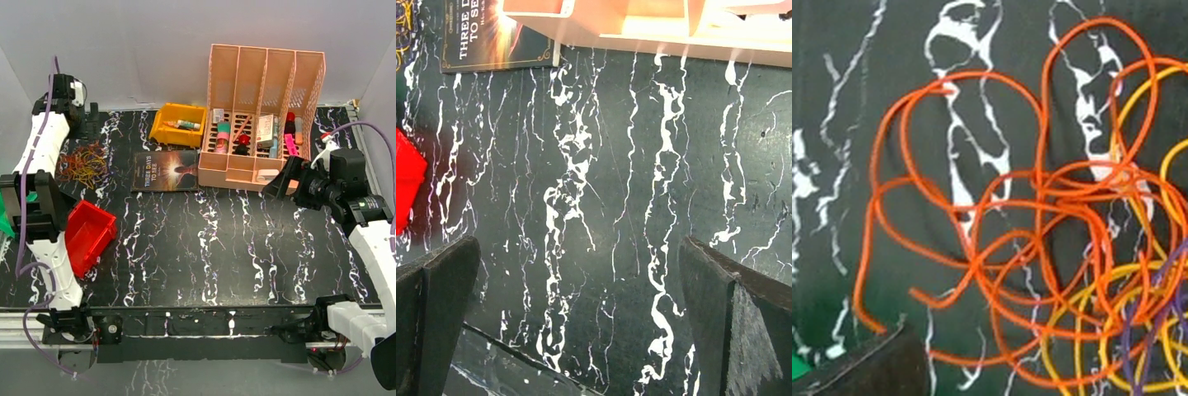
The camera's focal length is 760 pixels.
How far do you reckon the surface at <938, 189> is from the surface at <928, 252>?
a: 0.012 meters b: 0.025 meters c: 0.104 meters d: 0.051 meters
b
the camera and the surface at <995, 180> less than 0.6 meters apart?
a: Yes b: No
a
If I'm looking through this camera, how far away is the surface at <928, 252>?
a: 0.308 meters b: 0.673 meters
a
